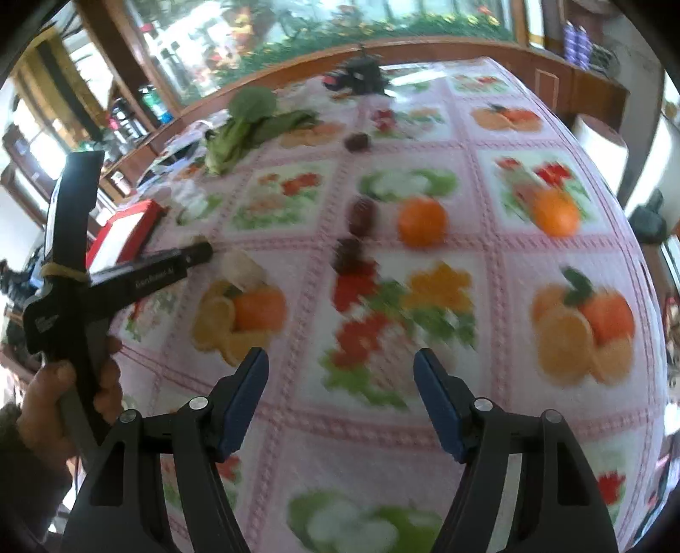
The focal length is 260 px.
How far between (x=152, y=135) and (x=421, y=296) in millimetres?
1711

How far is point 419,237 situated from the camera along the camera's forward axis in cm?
15.2

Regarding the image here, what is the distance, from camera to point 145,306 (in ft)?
0.73

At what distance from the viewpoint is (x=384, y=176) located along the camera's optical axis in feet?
0.70

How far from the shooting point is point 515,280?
13.4 centimetres

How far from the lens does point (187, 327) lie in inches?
7.49

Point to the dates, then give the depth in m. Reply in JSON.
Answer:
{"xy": [361, 214], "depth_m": 0.173}

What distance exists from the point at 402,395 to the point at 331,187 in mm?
179

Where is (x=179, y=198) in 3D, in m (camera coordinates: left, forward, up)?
(0.234, 0.321, 0.126)

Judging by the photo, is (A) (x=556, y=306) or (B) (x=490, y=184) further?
(B) (x=490, y=184)

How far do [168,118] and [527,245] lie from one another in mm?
1685

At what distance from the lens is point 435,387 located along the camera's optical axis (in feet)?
0.28

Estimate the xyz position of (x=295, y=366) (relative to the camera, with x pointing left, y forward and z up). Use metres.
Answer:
(0.025, 0.151, -0.049)

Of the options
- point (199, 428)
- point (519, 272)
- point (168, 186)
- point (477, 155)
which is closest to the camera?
point (199, 428)

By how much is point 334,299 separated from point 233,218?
0.15m

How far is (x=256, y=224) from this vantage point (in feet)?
0.74

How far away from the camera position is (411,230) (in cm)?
15.3

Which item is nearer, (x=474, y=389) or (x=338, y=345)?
(x=474, y=389)
